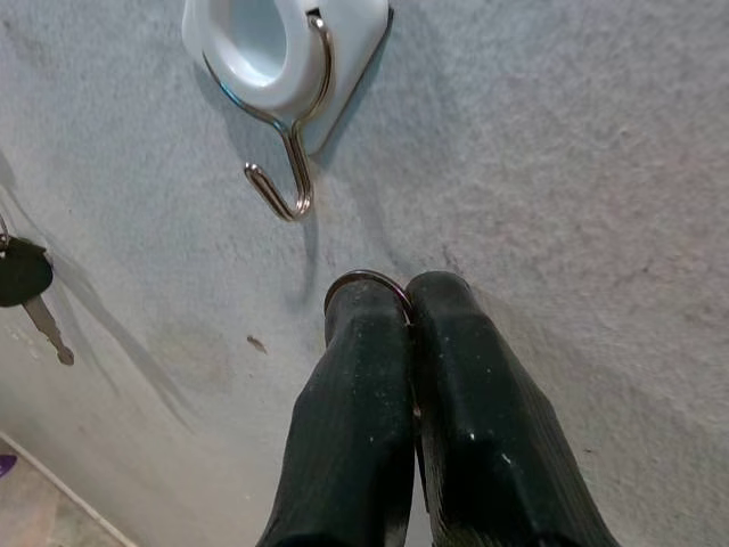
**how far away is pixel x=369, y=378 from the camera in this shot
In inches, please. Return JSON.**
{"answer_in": 2.6}

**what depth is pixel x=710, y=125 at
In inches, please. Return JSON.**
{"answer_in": 2.6}

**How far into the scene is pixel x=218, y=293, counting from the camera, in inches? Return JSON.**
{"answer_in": 6.6}

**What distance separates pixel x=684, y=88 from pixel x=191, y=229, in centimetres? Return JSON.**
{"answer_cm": 13.8}

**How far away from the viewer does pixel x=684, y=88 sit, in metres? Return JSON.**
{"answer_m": 0.064}

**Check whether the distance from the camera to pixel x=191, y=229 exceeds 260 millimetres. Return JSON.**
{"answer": false}

